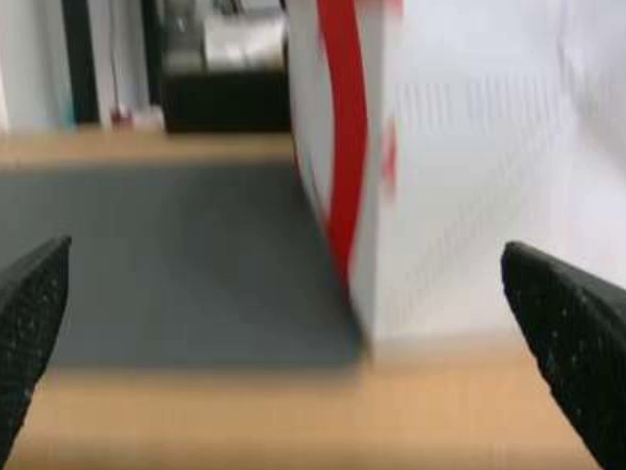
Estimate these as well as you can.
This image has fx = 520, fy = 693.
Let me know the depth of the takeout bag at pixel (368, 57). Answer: around 25.9 cm
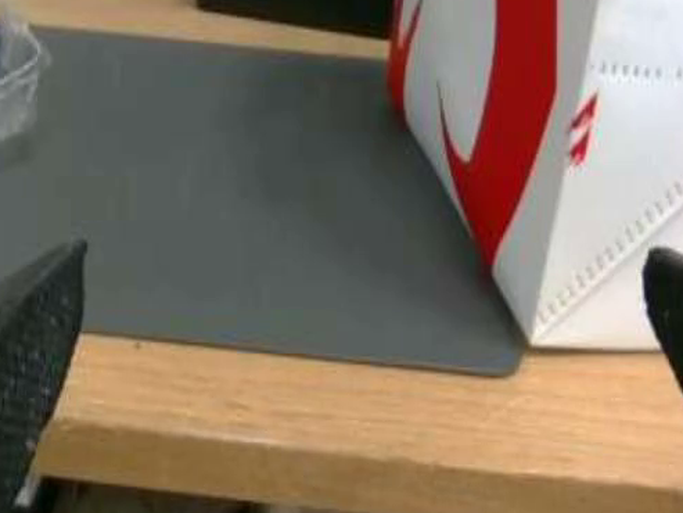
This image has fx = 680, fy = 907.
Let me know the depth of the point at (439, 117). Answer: around 41.3 cm
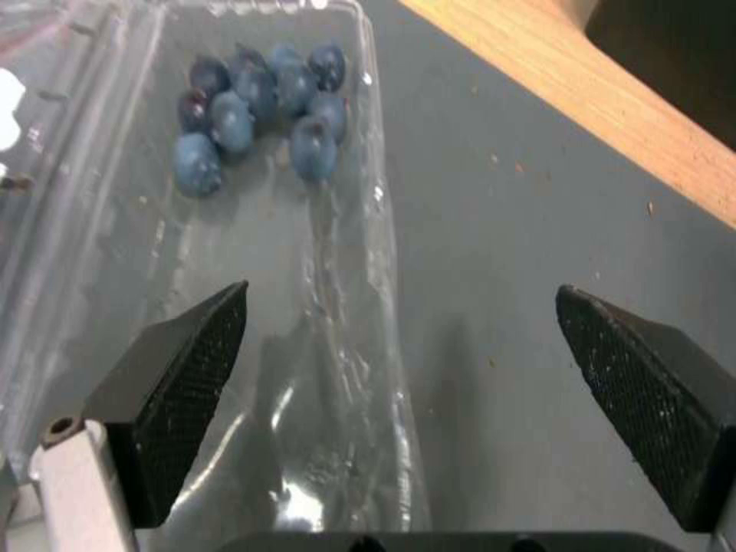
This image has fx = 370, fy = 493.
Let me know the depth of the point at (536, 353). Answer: around 17.3 cm
